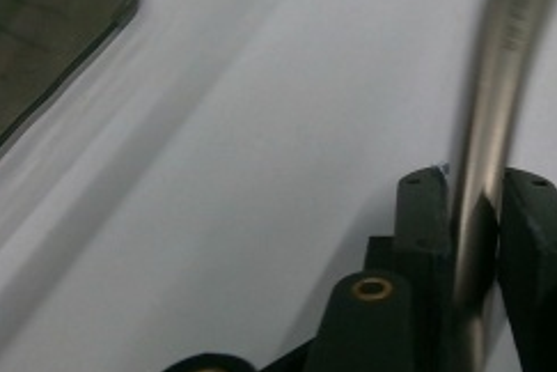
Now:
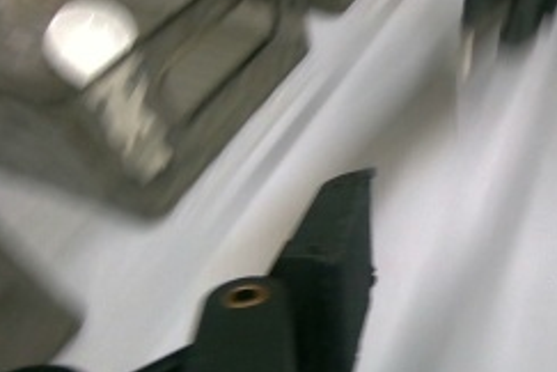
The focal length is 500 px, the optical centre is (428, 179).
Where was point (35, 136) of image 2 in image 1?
out of view
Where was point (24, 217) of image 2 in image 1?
out of view
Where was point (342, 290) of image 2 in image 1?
on the gripper
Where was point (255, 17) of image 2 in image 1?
out of view
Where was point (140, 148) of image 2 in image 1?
out of view
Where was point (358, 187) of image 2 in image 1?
on the gripper
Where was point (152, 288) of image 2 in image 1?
out of view
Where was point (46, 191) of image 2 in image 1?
out of view
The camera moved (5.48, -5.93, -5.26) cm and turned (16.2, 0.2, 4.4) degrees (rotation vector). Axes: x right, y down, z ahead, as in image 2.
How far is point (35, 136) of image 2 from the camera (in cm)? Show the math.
Same point in image 1: out of view, so can't triangulate
Depth ≈ 19.2 cm
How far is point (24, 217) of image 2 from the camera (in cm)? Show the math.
Same point in image 1: out of view, so can't triangulate
Depth ≈ 22.5 cm
